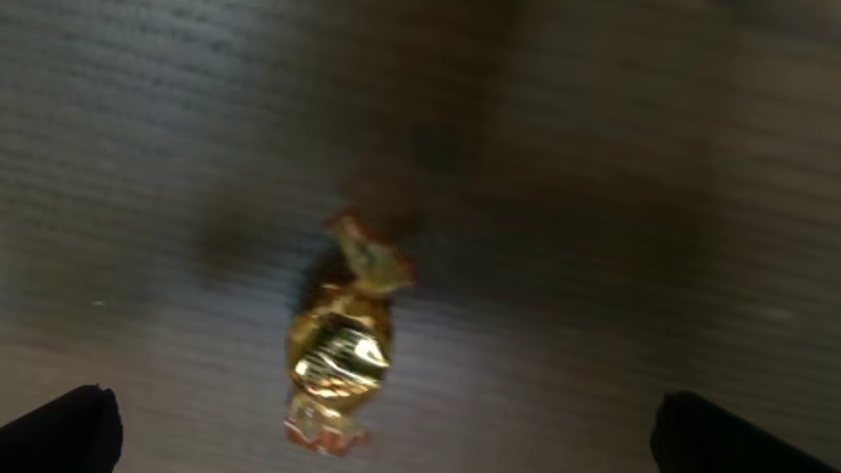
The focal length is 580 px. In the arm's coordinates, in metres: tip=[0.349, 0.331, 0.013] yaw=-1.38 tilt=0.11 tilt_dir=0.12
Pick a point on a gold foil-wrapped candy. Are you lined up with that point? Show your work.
Gold foil-wrapped candy: pixel (339, 340)
Going straight down, the gripper lands at: (394, 342)
Gap right in the picture ≈ -0.011 m
Gap up in the picture ≈ 0.002 m
Picture right, in the arm's axes = (cos(yaw), sin(yaw)) = (cos(-1.38), sin(-1.38)) = (0.190, -0.982)
Picture up, in the arm's axes = (-sin(yaw), cos(yaw)) = (0.982, 0.190)
Move = gap right × picture right + gap up × picture up = -0.011 × (0.190, -0.982) + 0.002 × (0.982, 0.190) = (0.000, 0.011) m
Target = tip + move = (0.349, 0.331) + (0.000, 0.011) = (0.349, 0.342) m
Distance to move = √(0.000² + 0.011²) = 0.011 m
Lined up (within 0.02 m)? 0.011 < 0.02, so yes
